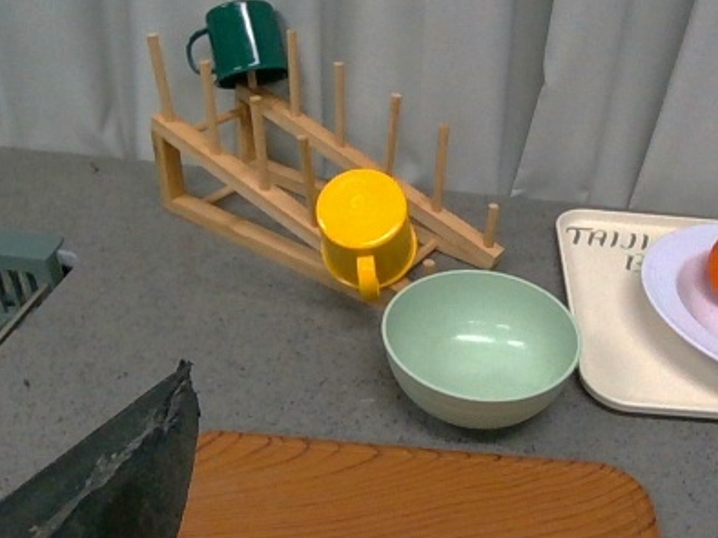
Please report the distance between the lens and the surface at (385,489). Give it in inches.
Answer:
Roughly 17.3 inches.
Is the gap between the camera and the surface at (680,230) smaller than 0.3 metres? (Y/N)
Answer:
N
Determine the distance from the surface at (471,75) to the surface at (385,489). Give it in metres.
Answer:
I'd say 0.424 metres.
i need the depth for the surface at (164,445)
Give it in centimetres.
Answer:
Roughly 8.9 centimetres.
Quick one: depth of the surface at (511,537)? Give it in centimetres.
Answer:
40.8 centimetres from the camera.
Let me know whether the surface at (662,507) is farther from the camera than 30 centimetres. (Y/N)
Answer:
Y
